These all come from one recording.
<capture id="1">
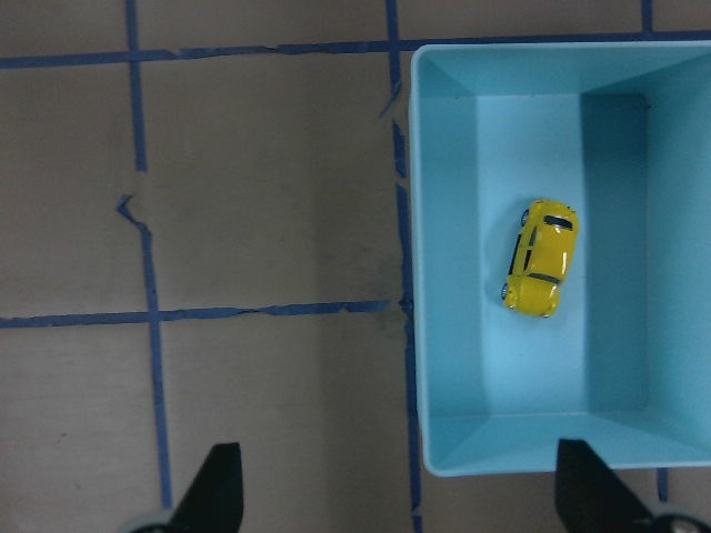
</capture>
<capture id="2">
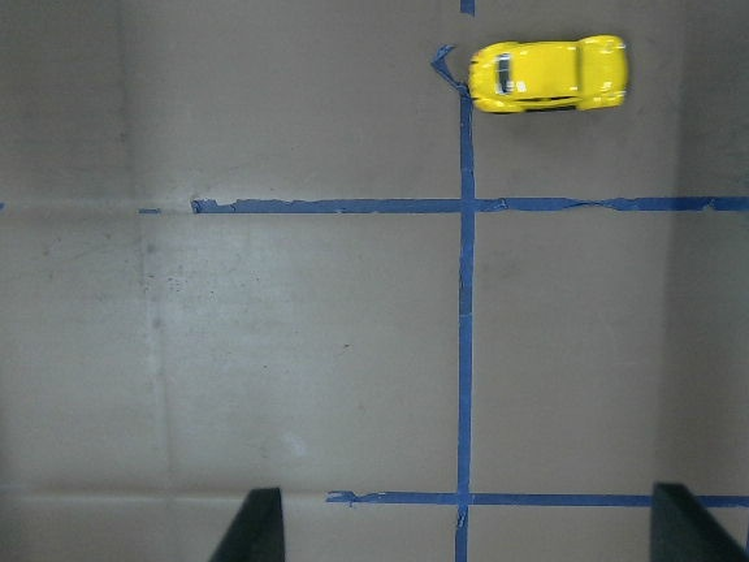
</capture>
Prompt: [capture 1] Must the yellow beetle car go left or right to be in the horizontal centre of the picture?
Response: left

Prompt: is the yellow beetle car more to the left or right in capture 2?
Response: right

